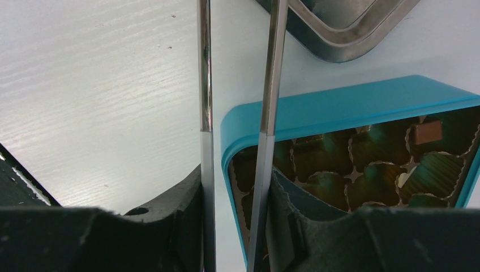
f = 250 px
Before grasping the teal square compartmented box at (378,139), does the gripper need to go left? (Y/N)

N

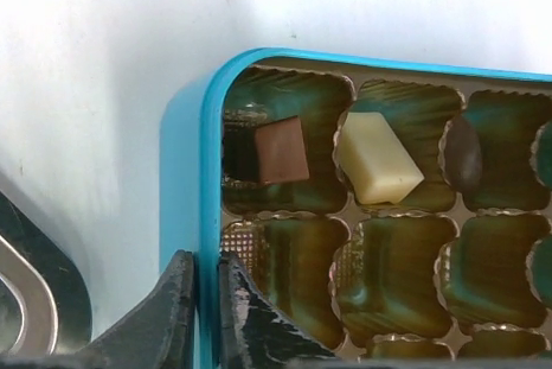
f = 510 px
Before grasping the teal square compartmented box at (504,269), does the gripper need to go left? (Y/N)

N

